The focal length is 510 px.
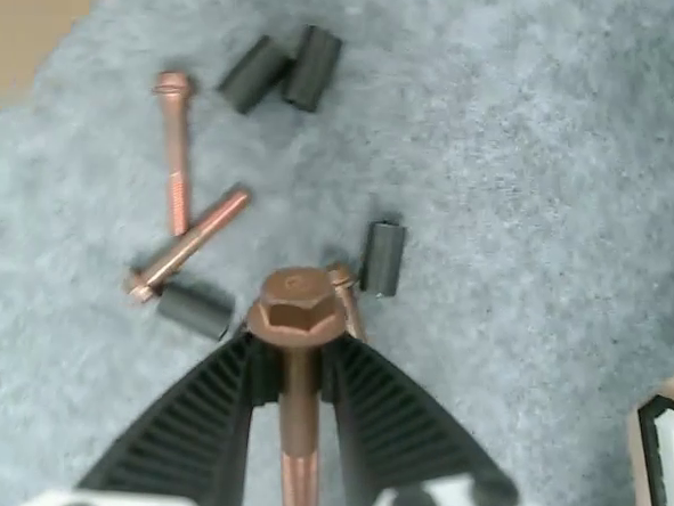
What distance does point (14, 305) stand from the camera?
0.857ft

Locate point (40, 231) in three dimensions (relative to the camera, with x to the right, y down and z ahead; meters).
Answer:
(-0.149, -0.011, 0.257)

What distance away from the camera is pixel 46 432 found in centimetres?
26.8

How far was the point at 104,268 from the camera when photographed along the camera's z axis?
0.258m

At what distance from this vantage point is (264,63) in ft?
0.753

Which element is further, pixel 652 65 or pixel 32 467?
pixel 32 467

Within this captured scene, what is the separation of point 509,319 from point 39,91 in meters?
0.257

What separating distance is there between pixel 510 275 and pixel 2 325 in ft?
0.850

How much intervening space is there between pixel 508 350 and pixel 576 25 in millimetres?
157

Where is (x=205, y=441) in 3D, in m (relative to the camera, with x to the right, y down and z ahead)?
(-0.023, 0.033, 0.090)

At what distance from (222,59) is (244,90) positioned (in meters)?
0.027

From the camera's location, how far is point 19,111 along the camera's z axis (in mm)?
250

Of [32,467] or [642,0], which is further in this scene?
[32,467]

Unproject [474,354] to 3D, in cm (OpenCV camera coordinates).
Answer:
(6.9, 5.1, 26.1)

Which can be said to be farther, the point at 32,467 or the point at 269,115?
the point at 32,467

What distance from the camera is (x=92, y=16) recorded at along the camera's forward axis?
0.800 feet

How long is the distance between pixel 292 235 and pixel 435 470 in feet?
0.591

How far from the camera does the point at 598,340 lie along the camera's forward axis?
25.9 cm

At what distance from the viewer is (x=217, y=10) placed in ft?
0.796

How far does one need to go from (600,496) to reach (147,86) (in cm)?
30.6

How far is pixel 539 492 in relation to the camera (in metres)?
0.267
